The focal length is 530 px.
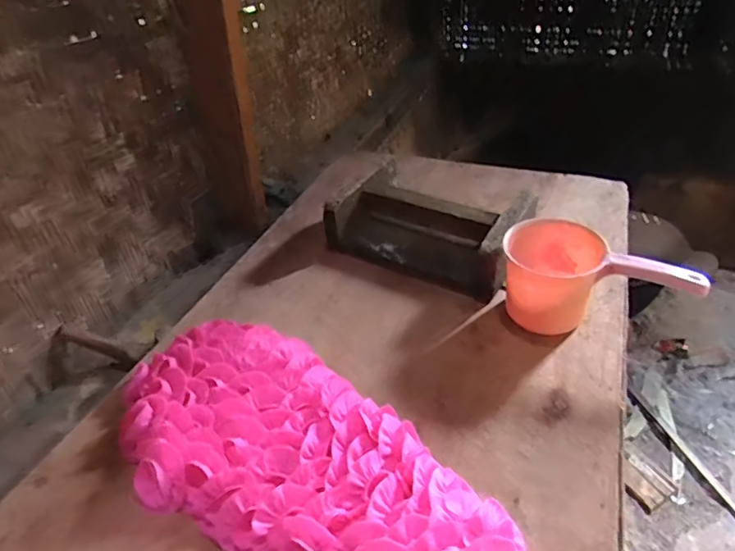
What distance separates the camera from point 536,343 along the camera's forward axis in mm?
745

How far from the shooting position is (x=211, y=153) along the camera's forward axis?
3.469 ft

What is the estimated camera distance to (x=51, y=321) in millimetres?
848

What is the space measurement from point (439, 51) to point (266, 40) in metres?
1.139

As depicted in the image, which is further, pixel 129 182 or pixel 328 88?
pixel 328 88

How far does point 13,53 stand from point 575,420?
2.752ft

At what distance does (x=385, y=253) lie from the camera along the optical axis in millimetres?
910

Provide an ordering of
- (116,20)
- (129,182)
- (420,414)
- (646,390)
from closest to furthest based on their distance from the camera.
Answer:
1. (420,414)
2. (116,20)
3. (129,182)
4. (646,390)

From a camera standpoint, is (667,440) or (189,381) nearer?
(189,381)

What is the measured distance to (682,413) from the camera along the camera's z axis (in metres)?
1.745

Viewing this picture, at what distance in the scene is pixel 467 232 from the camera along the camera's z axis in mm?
846

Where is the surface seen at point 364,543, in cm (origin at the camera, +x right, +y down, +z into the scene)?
(-0.2, 25.4, 50.6)

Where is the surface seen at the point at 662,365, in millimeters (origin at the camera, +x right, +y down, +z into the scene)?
(1079, 329, 1889)

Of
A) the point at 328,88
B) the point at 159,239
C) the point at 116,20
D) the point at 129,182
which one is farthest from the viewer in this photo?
the point at 328,88

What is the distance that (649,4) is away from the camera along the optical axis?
1.769m

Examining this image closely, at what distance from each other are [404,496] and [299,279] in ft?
1.457

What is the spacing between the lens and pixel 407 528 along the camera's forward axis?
51.2 centimetres

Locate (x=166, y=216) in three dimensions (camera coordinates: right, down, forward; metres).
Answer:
(-0.379, -0.111, 1.031)

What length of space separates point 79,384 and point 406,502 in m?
0.584

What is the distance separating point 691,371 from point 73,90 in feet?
6.565

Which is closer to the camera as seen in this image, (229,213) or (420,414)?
(420,414)

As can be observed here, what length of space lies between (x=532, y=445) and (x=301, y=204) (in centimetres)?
70.6

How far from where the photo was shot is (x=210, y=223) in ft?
3.675
